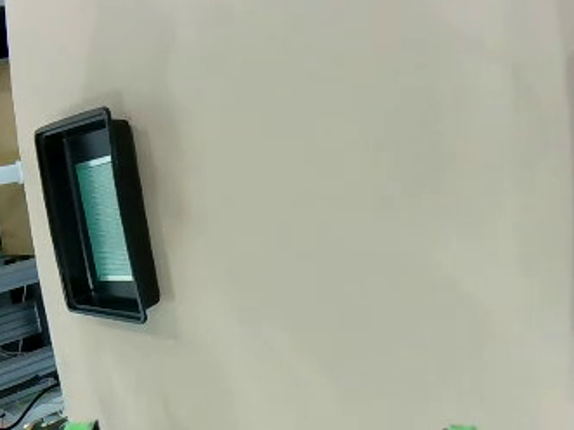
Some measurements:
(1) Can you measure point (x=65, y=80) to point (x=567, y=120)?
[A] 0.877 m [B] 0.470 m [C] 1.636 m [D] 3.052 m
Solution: B
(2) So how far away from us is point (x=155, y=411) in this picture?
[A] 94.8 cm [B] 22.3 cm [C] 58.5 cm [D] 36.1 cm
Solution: C
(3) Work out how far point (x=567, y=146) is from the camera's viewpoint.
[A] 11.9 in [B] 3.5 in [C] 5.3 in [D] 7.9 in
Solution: A
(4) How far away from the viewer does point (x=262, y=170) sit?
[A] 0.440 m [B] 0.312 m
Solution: A
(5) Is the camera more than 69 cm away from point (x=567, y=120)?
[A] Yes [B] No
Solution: B
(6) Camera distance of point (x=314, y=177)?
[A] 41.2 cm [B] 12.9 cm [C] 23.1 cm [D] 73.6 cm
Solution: A
